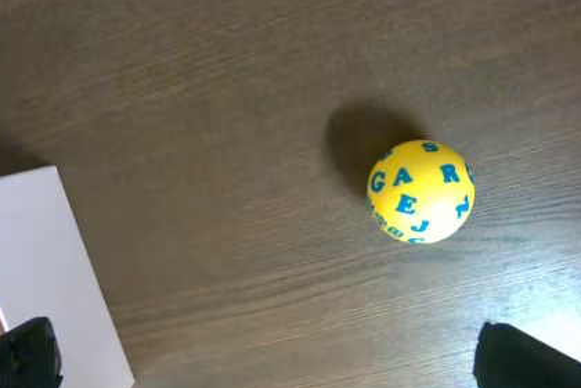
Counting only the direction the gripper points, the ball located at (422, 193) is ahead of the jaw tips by 163 millimeters.
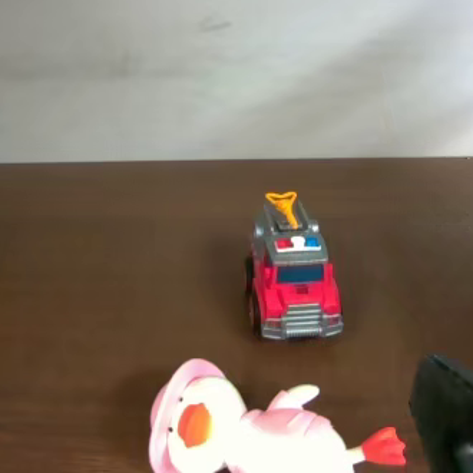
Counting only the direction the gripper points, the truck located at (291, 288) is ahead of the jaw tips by 200 millimeters.
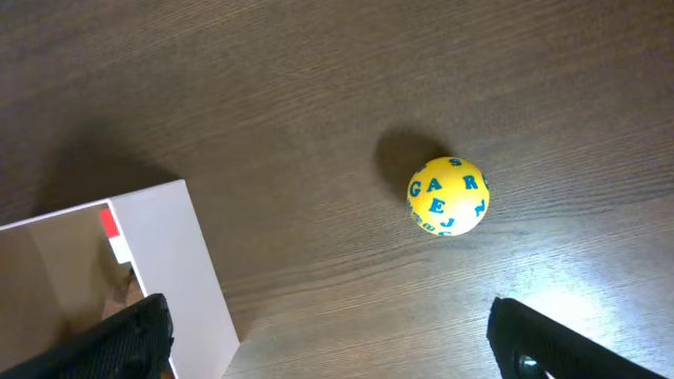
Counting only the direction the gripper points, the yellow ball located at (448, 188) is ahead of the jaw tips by 166 millimeters.
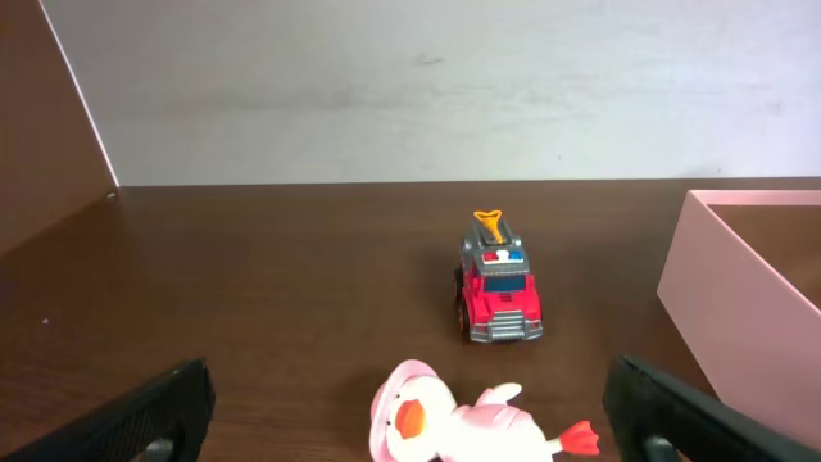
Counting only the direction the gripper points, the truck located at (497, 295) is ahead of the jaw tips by 201 millimeters.
